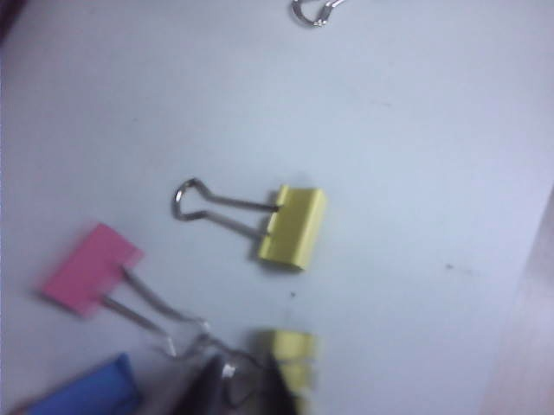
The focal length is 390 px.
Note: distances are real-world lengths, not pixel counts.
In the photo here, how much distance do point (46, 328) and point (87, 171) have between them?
0.051 meters

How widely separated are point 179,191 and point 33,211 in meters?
0.047

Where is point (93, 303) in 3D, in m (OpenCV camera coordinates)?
(-0.059, 0.029, 0.122)

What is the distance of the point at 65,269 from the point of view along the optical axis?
0.117 m

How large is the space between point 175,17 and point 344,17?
6.5cm

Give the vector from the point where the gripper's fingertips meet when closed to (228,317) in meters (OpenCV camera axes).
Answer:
(-0.008, -0.003, 0.029)

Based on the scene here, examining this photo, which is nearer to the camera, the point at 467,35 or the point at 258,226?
the point at 258,226

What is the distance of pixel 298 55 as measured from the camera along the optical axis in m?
0.148

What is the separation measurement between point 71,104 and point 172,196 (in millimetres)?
50

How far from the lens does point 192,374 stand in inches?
4.70

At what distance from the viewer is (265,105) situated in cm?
14.3

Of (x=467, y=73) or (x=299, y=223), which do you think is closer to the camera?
(x=299, y=223)

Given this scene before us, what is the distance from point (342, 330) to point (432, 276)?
0.035 metres

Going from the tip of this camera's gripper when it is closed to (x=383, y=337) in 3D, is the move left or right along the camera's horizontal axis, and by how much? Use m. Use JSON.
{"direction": "right", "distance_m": 0.040}

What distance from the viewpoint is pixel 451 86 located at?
0.148m

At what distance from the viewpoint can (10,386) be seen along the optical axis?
116 millimetres

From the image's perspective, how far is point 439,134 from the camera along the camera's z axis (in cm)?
14.3

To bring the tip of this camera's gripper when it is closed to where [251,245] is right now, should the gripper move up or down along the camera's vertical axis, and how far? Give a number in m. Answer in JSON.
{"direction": "up", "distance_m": 0.026}

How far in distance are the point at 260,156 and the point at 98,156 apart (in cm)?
5.5

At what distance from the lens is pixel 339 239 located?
0.132 m

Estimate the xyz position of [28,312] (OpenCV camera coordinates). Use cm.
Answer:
(-7.9, 3.2, 12.2)

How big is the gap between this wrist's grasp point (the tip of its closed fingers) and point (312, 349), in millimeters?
33

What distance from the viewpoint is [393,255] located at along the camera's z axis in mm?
131

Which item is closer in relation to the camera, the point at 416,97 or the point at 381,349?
the point at 381,349

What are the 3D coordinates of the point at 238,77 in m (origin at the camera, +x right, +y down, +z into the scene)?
(-0.017, -0.048, 0.145)
